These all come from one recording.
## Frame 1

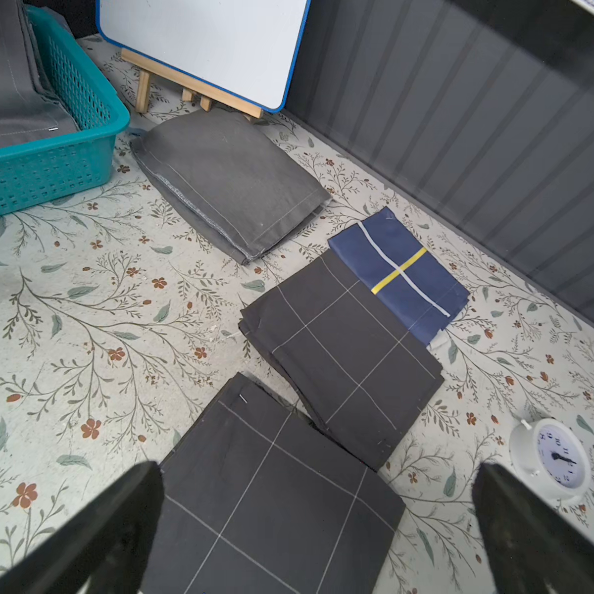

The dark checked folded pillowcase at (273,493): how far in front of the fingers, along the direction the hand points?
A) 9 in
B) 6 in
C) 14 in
B
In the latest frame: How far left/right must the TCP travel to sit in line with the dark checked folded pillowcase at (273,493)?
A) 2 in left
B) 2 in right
A
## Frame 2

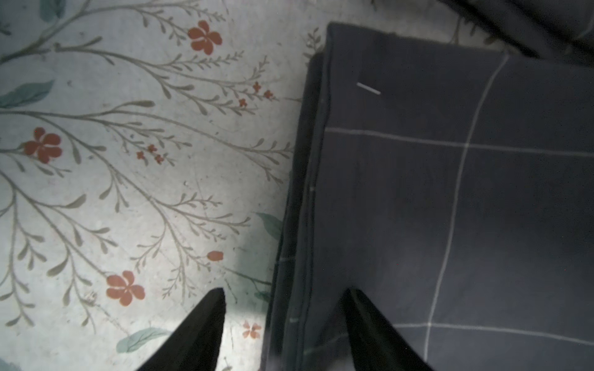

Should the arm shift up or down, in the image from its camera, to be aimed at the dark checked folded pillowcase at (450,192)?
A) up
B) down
A
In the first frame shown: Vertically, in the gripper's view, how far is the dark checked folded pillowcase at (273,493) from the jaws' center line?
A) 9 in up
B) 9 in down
B
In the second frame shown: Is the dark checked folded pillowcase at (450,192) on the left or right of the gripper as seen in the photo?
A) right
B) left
A
